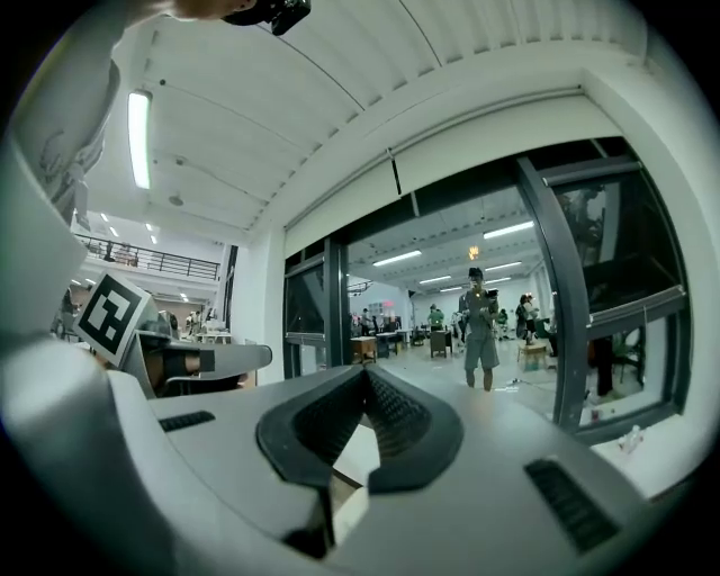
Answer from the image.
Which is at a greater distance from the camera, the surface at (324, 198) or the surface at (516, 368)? surface at (516, 368)
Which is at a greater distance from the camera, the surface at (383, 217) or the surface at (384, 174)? surface at (383, 217)
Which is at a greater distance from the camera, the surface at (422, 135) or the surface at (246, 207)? surface at (246, 207)
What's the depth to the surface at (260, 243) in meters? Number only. 2.29
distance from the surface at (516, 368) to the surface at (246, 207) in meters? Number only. 5.48
